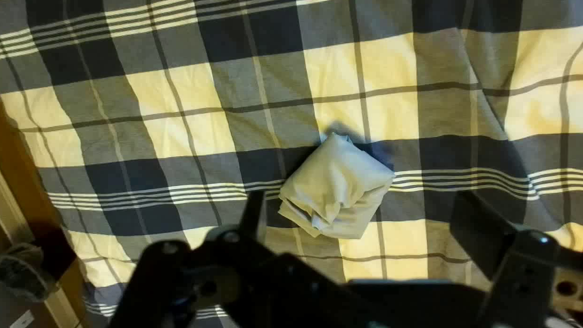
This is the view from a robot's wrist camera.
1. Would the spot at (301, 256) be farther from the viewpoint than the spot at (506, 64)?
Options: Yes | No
Yes
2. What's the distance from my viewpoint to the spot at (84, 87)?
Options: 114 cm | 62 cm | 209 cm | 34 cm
62 cm
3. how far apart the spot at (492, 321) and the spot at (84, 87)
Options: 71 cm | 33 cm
71 cm
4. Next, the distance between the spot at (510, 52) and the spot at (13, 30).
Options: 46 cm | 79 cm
79 cm
